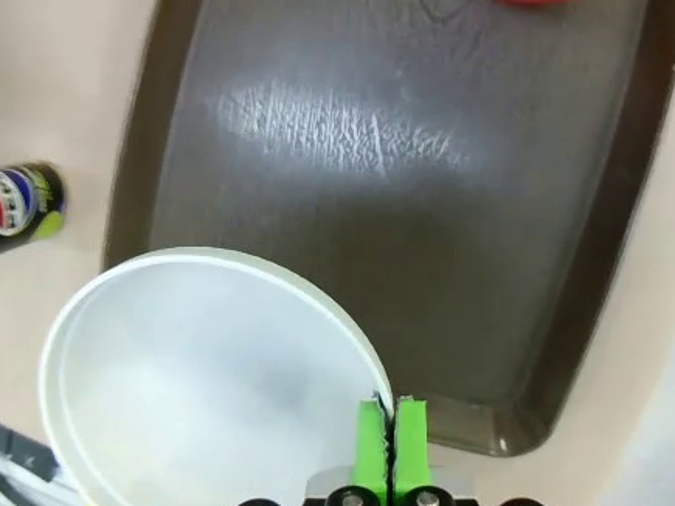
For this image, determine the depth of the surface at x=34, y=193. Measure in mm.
306 millimeters
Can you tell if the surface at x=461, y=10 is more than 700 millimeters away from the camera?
no
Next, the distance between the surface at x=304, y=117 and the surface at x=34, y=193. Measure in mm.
169 millimeters
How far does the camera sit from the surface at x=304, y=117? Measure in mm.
311 millimeters
